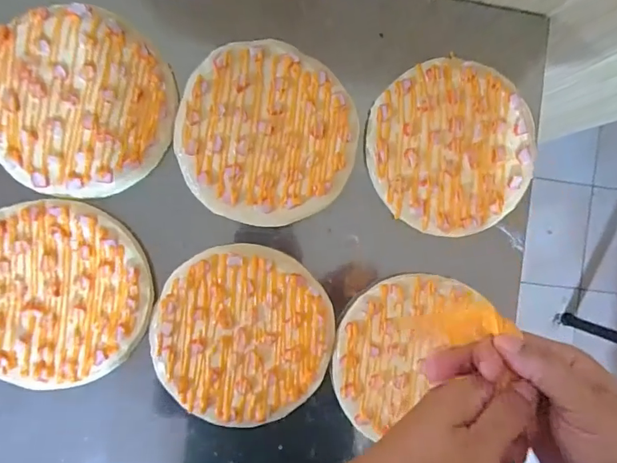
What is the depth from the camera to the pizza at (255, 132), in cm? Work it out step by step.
Edge pixels: (268, 38), (268, 226)
True span across the view ≈ 21.0 cm
Span in the image = 226 - 38 = 188 px
Focal length ≈ 460 px
Depth = focal length × true span / span in the image = 460 × 21.0 / 188 = 51.4 cm
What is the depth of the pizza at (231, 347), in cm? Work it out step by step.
Edge pixels: (149, 335), (335, 335)
True span across the view ≈ 20.7 cm
Span in the image = 335 - 149 = 186 px
Depth = focal length × true span / span in the image = 460 × 20.7 / 186 = 51.2 cm
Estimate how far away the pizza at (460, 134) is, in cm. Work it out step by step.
Edge pixels: (451, 55), (450, 237)
True span across the view ≈ 21.3 cm
Span in the image = √((451 - 450)² + (237 - 55)²) = 182 px
Depth = focal length × true span / span in the image = 460 × 21.3 / 182 = 53.8 cm
